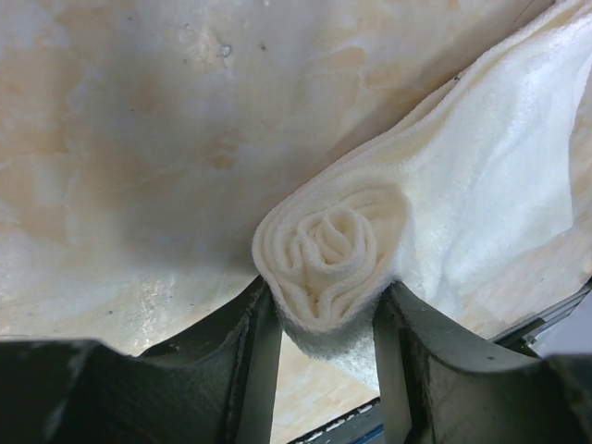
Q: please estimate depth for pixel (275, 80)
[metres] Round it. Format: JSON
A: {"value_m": 0.10}
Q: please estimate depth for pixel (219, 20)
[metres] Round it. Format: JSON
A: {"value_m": 0.09}
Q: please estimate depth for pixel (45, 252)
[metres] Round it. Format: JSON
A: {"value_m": 0.10}
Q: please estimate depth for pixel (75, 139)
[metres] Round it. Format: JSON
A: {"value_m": 0.09}
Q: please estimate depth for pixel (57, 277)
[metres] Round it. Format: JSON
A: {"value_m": 0.11}
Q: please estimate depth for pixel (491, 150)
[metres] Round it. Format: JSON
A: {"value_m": 0.17}
